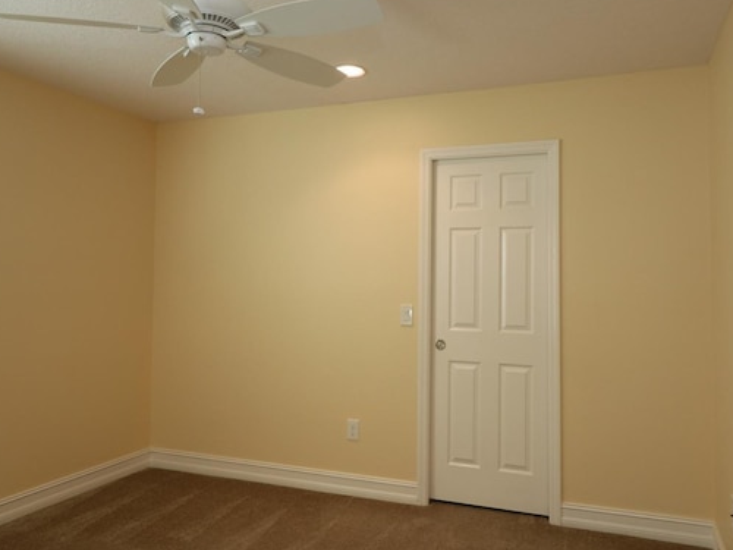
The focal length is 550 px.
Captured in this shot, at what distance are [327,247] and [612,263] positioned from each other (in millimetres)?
1734

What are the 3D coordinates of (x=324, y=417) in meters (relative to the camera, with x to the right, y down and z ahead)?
(-0.26, 0.92, 3.56)

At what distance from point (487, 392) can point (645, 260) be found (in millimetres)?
1154

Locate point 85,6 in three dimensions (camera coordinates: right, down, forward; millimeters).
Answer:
(-1157, -1111, 2319)

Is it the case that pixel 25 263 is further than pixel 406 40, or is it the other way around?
pixel 25 263

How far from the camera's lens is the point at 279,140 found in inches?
147

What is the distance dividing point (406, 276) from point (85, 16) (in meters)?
2.07

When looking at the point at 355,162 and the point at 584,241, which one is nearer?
the point at 584,241

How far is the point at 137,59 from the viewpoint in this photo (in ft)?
9.48

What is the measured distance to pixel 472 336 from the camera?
3236 mm

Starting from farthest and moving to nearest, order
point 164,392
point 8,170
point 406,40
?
point 164,392, point 8,170, point 406,40

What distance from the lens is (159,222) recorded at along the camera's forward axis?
4106mm

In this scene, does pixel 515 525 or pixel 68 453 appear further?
pixel 68 453

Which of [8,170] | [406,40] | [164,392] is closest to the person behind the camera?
[406,40]

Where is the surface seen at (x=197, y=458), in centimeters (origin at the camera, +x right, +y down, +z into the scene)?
(-117, 128, 391)

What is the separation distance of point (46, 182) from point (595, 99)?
3.22 metres

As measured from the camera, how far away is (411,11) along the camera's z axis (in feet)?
7.41

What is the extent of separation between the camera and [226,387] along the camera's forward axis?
12.7ft

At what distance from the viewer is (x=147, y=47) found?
2732 mm

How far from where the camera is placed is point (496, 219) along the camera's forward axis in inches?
125

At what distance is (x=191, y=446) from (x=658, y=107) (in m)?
3.67

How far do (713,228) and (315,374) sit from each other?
2.45m

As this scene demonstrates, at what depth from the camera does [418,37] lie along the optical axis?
251 cm
